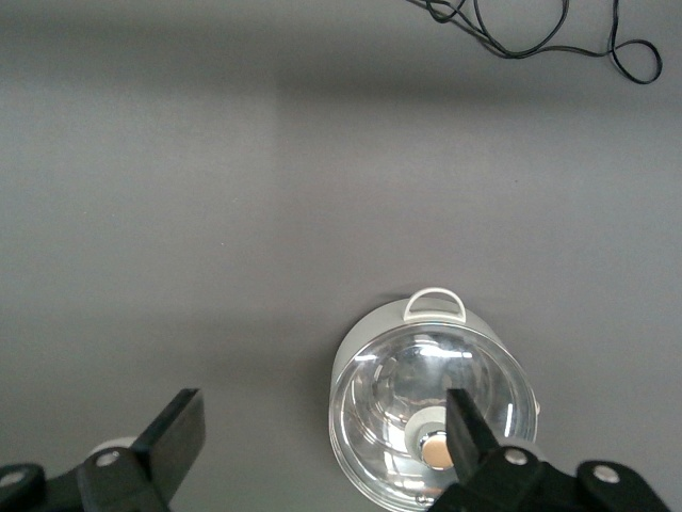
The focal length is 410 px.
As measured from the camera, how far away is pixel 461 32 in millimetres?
548

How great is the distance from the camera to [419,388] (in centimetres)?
58.0

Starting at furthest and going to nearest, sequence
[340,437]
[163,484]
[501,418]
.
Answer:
[501,418], [340,437], [163,484]

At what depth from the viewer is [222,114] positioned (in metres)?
0.570

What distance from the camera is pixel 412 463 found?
50.6 centimetres

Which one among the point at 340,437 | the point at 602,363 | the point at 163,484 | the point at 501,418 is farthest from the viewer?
the point at 602,363

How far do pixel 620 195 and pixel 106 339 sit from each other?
0.770 metres

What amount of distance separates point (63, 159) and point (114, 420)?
39.7cm

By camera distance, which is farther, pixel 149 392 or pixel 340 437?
pixel 149 392

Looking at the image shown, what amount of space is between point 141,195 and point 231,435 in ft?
1.250

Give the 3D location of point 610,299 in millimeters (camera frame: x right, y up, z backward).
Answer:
(379, -59, -582)

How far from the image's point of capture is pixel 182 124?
57.3 centimetres

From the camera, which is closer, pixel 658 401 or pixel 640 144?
pixel 640 144

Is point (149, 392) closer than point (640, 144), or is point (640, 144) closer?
point (640, 144)

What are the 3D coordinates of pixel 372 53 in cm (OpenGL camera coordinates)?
(3.8, 27.5, -55.5)

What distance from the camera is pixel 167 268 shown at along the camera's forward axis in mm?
598

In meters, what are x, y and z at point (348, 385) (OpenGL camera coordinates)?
(0.006, -0.162, -0.522)

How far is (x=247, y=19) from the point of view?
21.85 inches

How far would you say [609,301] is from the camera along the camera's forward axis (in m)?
0.582

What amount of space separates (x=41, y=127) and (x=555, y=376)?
0.822 meters

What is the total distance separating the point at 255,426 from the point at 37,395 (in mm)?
339

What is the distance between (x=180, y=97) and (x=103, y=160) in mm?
143

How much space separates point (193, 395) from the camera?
0.142 m
